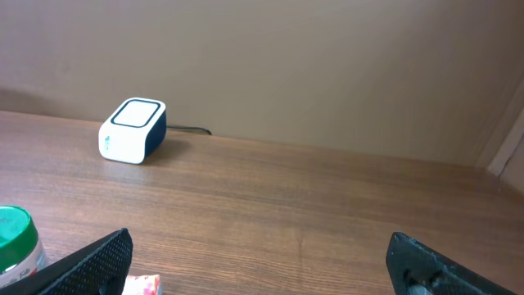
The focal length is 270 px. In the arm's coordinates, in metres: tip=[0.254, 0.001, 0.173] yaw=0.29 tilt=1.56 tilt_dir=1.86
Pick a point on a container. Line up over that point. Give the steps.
Container: at (22, 254)
Where the gripper would land: below the picture
Error right in the picture ≈ -0.181 m
Error up in the picture ≈ 0.085 m
Picture right, in the arm's axes = (cos(yaw), sin(yaw)) = (cos(0.29), sin(0.29)) = (0.958, 0.286)
Picture up, in the arm's axes = (-sin(yaw), cos(yaw)) = (-0.286, 0.958)
Move = error right * picture right + error up * picture up = -0.181 * (0.958, 0.286) + 0.085 * (-0.286, 0.958) = (-0.198, 0.030) m
New position = tip + move = (0.254, 0.001) + (-0.198, 0.030) = (0.056, 0.031) m
Distance to move = sqrt((-0.198)^2 + 0.030^2) = 0.200 m
Lined up before the move (within 0.02 m)? 0.200 >= 0.02, so no
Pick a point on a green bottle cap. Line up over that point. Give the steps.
Green bottle cap: at (19, 233)
Where the gripper would land: below the picture
Error right in the picture ≈ -0.184 m
Error up in the picture ≈ 0.090 m
Picture right, in the arm's axes = (cos(yaw), sin(yaw)) = (cos(0.29), sin(0.29)) = (0.958, 0.286)
Picture up, in the arm's axes = (-sin(yaw), cos(yaw)) = (-0.286, 0.958)
Move = error right * picture right + error up * picture up = -0.184 * (0.958, 0.286) + 0.090 * (-0.286, 0.958) = (-0.202, 0.034) m
New position = tip + move = (0.254, 0.001) + (-0.202, 0.034) = (0.052, 0.035) m
Distance to move = sqrt((-0.202)^2 + 0.034^2) = 0.205 m
Lined up before the move (within 0.02 m)? 0.205 >= 0.02, so no
